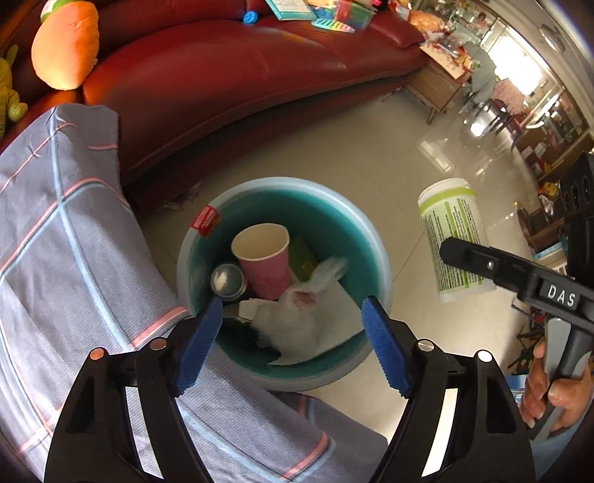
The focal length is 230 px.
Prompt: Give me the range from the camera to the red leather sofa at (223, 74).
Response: 36.2 centimeters.

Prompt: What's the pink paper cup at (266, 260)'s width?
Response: 6.2 centimeters.

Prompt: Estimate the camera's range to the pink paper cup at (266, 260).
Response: 25.2 centimeters.

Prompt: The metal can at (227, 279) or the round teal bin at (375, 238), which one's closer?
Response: The round teal bin.

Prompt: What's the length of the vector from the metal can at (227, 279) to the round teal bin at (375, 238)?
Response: 19.8 centimeters.

